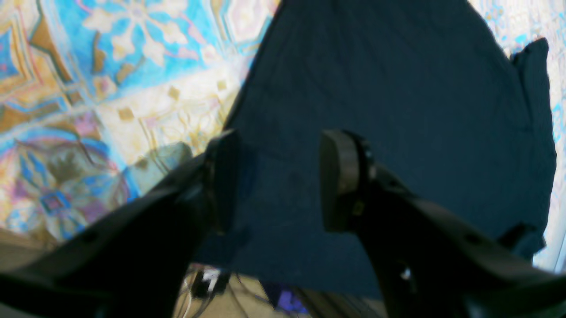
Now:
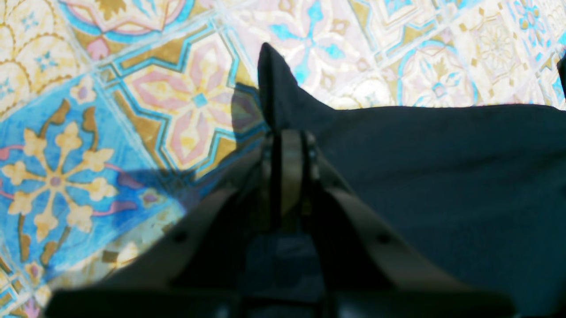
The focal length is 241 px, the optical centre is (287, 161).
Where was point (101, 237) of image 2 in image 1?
[170, 73]
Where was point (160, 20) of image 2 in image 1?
out of view
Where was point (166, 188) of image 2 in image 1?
[223, 51]
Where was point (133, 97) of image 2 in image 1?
out of view
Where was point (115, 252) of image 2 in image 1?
[177, 89]
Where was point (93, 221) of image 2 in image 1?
[164, 58]
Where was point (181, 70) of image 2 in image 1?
out of view
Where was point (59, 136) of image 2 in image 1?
out of view
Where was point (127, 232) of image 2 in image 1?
[190, 77]
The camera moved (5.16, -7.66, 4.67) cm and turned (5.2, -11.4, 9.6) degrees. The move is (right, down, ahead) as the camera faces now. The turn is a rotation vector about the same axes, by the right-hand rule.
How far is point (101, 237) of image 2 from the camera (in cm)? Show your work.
In image 1: (170, 73)
Lens distortion: small
Corrected for the turn = (170, 73) rotated by (-5.2, 11.4, -9.6) degrees = (217, 117)
Disparity in y = 117 - 237 = -120 px
Pixels from centre = 117 - 161 = -44 px
Depth = (focal length * move down - pixels from centre * move ahead) / disparity = (241 * (-7.66) - (-44) * 4.67) / (-120) = (-1846.06 - (-205.48)) / (-120) = -1640.58 / (-120) = 13.7 cm
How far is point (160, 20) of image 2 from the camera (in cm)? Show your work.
In image 1: out of view, so can't triangulate
Estimated depth ≈ 14.9 cm
